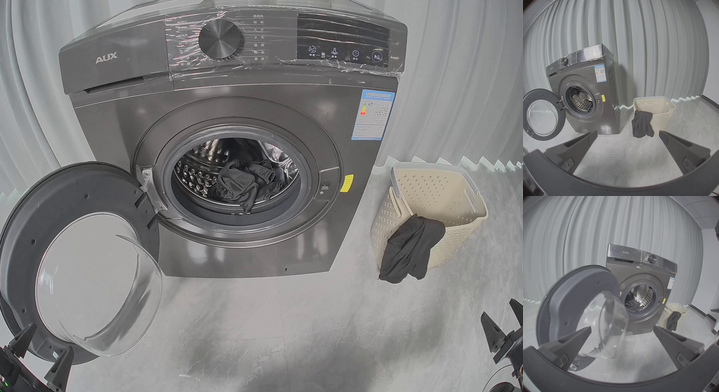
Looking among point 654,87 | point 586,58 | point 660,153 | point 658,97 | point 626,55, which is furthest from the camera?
point 654,87

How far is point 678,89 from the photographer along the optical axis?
3.309ft

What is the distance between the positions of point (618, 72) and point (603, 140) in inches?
36.05

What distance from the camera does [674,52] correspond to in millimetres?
711

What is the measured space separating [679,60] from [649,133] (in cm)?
124.3

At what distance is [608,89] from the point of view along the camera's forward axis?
0.46 meters

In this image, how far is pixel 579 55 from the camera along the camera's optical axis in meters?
0.35

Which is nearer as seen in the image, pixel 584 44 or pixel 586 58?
pixel 586 58

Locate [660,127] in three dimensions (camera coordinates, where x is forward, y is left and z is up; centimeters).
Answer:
(58.2, -40.2, -31.5)

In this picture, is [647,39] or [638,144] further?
[647,39]

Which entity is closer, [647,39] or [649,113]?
[649,113]

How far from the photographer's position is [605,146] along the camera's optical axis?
1.951 feet

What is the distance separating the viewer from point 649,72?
36.30 inches

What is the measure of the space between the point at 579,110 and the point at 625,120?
606mm

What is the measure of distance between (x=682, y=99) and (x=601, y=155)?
69.47 inches

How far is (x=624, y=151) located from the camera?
0.52m

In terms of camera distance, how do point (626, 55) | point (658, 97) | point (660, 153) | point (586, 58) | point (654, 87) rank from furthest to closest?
1. point (654, 87)
2. point (626, 55)
3. point (658, 97)
4. point (660, 153)
5. point (586, 58)

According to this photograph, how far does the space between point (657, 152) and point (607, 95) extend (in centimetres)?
69.1

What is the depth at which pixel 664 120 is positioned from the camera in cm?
52.8

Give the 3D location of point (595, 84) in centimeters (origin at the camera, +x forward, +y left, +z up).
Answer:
(44.4, 17.7, 9.0)

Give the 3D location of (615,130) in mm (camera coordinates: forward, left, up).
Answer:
(664, 59, -342)

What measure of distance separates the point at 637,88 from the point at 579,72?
2.783 ft

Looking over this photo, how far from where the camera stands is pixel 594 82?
43.7cm
